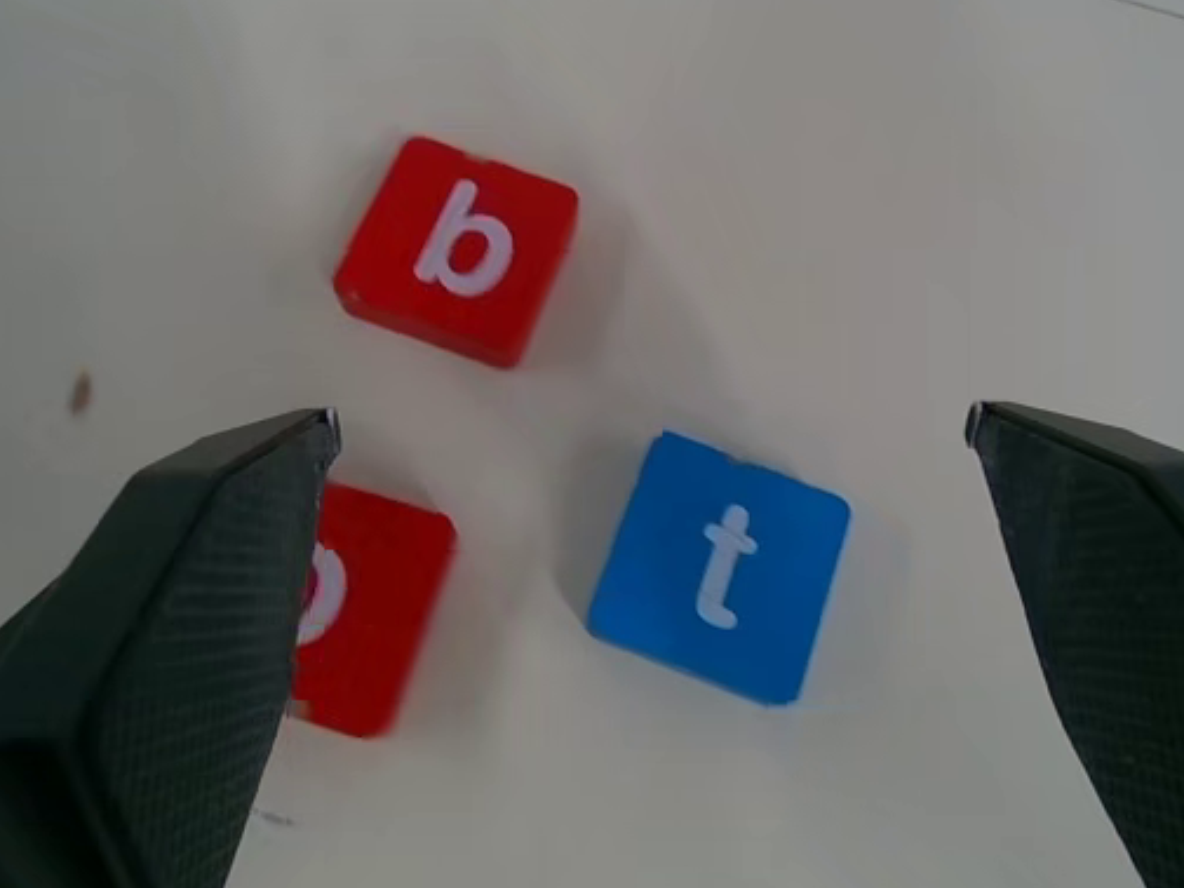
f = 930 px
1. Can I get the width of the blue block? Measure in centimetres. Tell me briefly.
Around 3.1 centimeters, I'd say.
